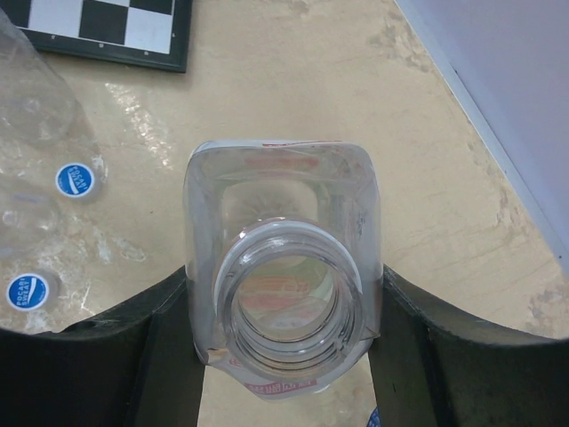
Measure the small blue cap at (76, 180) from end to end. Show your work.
Physical size ~ 2.8 cm
Edge pixels: (76, 163), (76, 197)
Apparent size = 197 - 163 = 34 px
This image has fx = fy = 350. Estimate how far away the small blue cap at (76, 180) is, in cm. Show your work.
Distance = focal length * physical size / apparent size = 350 * 2.8 / 34 = 28.8 cm
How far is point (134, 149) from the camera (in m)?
0.305
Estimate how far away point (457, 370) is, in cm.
6.0
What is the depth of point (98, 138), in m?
0.298
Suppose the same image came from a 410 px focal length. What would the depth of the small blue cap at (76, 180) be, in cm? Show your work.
Distance = focal length * physical size / apparent size = 410 * 2.8 / 34 = 33.8 cm
